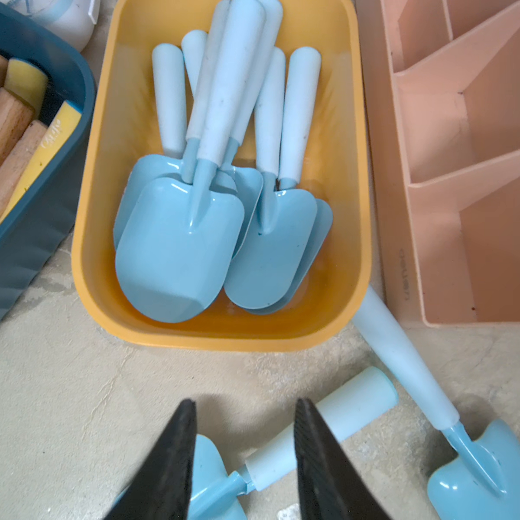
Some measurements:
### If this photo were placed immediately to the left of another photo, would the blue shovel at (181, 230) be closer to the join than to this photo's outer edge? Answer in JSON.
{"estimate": "no"}

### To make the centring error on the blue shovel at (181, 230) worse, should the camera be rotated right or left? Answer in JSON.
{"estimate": "right"}

